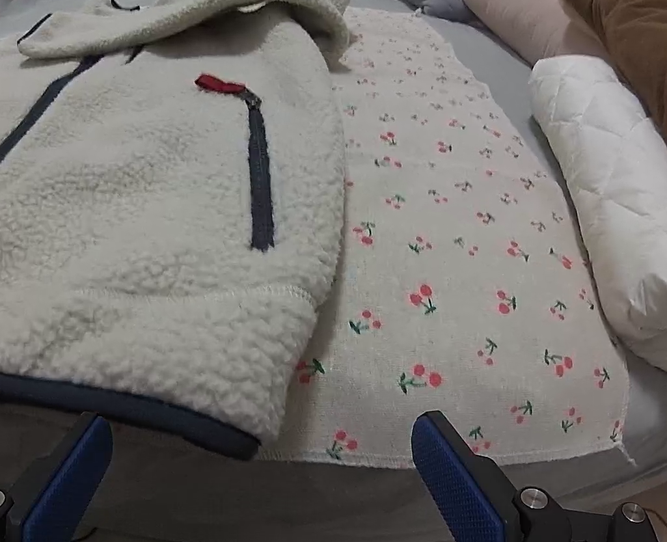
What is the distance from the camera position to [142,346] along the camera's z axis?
11.1 cm

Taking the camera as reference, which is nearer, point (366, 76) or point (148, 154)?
point (148, 154)

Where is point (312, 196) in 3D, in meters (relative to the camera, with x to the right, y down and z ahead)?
(-0.009, -0.034, 0.178)

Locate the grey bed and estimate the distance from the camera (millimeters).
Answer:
(391, 505), 146 millimeters

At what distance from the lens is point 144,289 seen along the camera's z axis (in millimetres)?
130

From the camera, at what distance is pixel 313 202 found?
0.176 m

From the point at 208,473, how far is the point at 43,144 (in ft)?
0.771

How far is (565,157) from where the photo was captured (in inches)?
11.15

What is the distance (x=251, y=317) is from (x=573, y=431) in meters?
0.158

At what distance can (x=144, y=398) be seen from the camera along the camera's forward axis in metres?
0.103

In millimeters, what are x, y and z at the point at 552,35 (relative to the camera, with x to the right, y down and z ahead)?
(330, -336, 437)

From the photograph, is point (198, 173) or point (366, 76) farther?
point (366, 76)

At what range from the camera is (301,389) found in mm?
149

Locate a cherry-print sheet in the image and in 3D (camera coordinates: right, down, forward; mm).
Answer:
(443, 239), at (63, -18, 221)

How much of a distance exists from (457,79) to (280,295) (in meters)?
0.387

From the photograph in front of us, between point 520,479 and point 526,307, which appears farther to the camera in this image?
point 526,307

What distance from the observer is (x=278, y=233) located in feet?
0.520

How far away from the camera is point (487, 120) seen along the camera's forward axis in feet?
1.127

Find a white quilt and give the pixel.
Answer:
(638, 213)

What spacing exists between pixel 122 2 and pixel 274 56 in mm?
670
